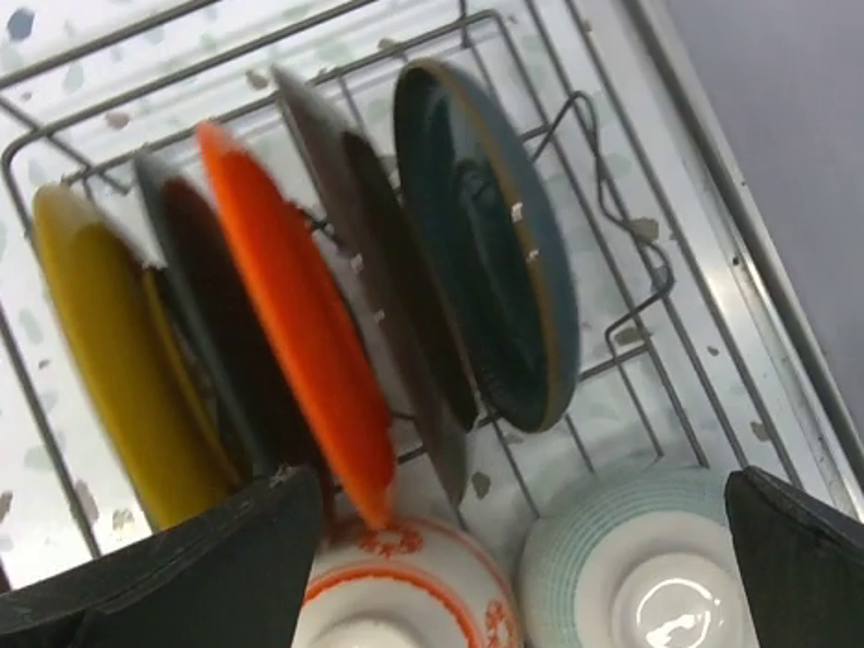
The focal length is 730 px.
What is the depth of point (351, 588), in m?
0.26
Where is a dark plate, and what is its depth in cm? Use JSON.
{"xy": [370, 220], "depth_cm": 18.9}
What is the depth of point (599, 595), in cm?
26.4
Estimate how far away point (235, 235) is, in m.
0.19
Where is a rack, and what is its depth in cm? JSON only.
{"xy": [685, 366], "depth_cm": 34.1}
